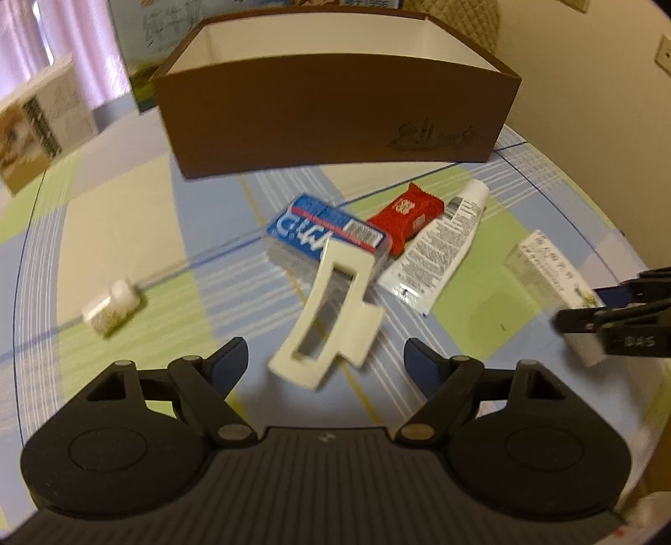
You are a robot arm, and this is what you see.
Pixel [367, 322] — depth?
Its depth is about 176 millimeters.
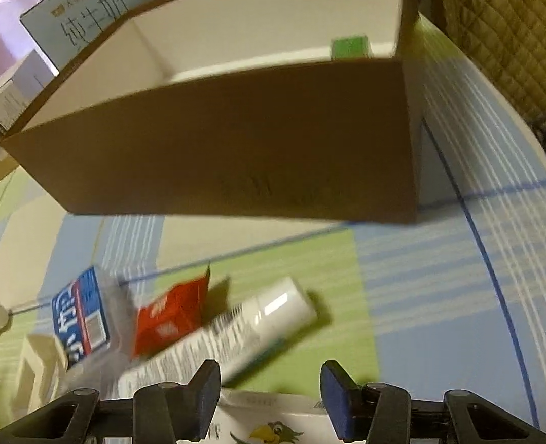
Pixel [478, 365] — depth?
Its depth is about 161 millimeters.
